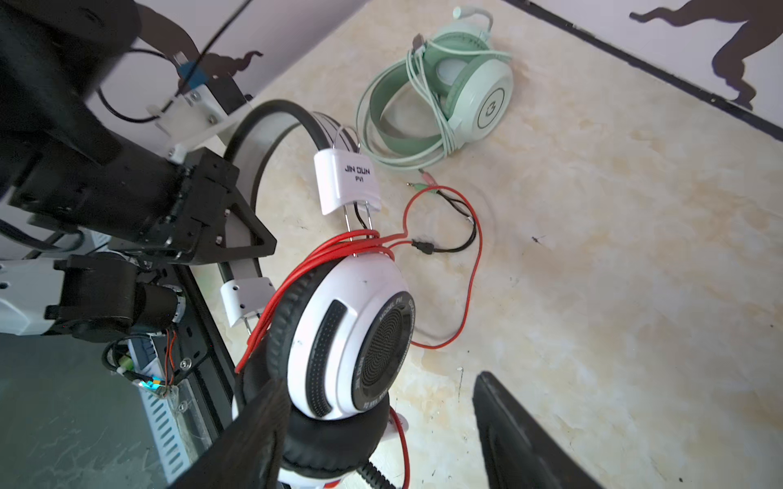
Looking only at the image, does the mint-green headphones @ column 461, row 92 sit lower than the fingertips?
No.
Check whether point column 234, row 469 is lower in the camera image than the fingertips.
Yes.
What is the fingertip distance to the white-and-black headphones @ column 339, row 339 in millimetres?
I'd put it at 48 mm.
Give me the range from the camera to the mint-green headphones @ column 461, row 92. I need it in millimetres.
Roughly 344 mm.
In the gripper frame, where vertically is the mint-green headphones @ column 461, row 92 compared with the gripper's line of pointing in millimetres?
Just 78 mm up.
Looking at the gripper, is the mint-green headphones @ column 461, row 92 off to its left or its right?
I'm going with right.
